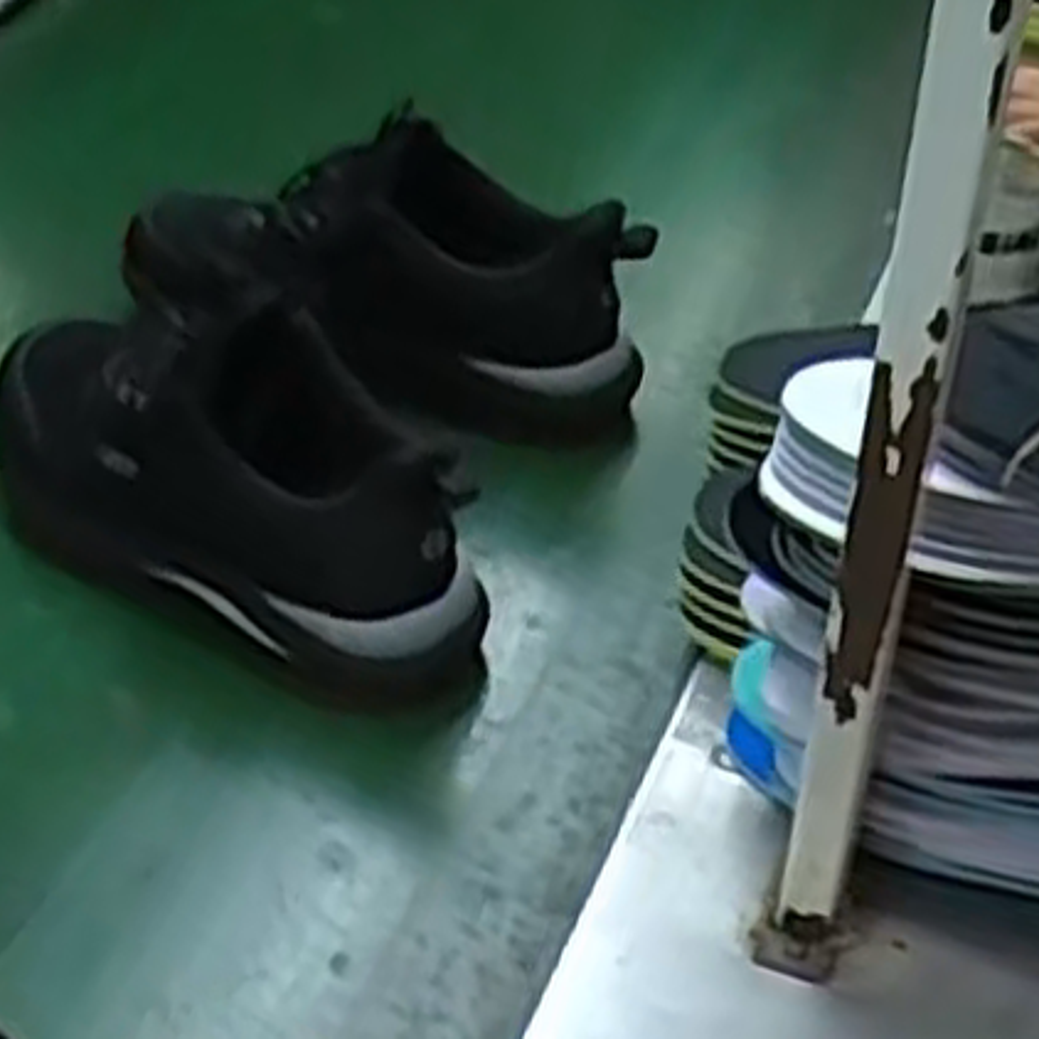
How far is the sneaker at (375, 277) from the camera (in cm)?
100.5
